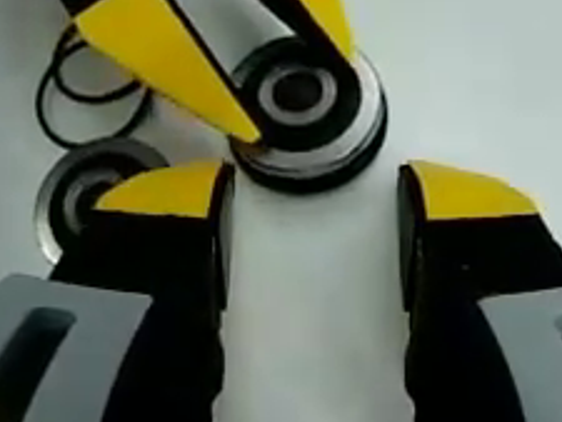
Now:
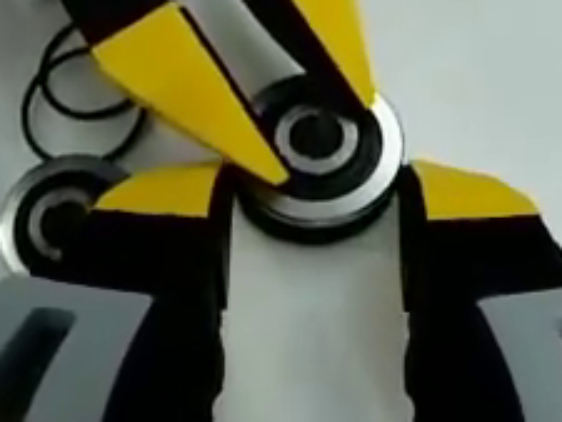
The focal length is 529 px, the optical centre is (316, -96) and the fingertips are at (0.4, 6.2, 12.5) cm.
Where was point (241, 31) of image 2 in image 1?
out of view
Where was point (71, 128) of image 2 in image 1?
[84, 113]
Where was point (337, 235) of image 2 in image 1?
[321, 185]
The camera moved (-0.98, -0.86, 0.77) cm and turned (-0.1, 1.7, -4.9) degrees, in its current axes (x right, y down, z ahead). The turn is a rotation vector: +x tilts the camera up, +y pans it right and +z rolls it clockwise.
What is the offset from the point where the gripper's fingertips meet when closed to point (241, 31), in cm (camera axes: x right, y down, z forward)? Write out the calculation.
In image 1: out of view, so can't triangulate
Estimated depth ~ 16.7 cm
Right of the camera = (x - centre x) * depth / focal length = (241 - 316) * 16.7 / 529 = -2.4 cm
Down from the camera = (y - centre y) * depth / focal length = (31 - (-96)) * 16.7 / 529 = 4.0 cm
From the fingertips = (right, down, depth) - fingertips = (-2.4, 4.0, 16.7) - (0.4, 6.2, 12.5) = (-2.8, -2.2, 4.2) cm
Would closing now pinch that exact spot? no
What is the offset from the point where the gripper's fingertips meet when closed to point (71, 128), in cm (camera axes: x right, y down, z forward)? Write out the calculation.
In image 1: (84, 113)
Lens distortion: too large to triangulate
Estimated depth ~ 13.7 cm
Right of the camera ~ -7.4 cm
Down from the camera ~ 6.8 cm
From the fingertips = (right, down, depth) - fingertips = (-7.4, 6.8, 13.7) - (0.4, 6.2, 12.5) = (-7.8, 0.6, 1.2) cm
Would closing now pinch that exact spot? no
